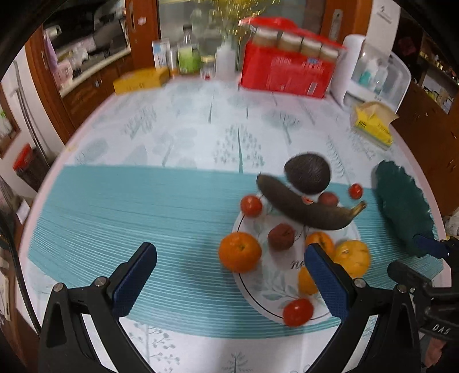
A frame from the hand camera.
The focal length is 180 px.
**Scanning this photo from bottom to top, which do you reach first, the avocado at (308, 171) or the orange at (239, 251)?**
The orange

**If the items were listed from top to bottom as they appear in the image, would the orange at (239, 251) come after the avocado?**
Yes

**If a pointer landed on the avocado when it was meant for the orange at (239, 251), which direction would correct it, left or right?**
Left

**When carrying the cherry tomato at (298, 311) past obstacles, does the arm need less clearance than with the avocado?**
Yes

**If the arm reached for the image centre instead of the avocado, which way would it be off from the avocado, left or right?**
Left

**Would an on-camera flash light the avocado more strongly than the cherry tomato at (298, 311)?**
No

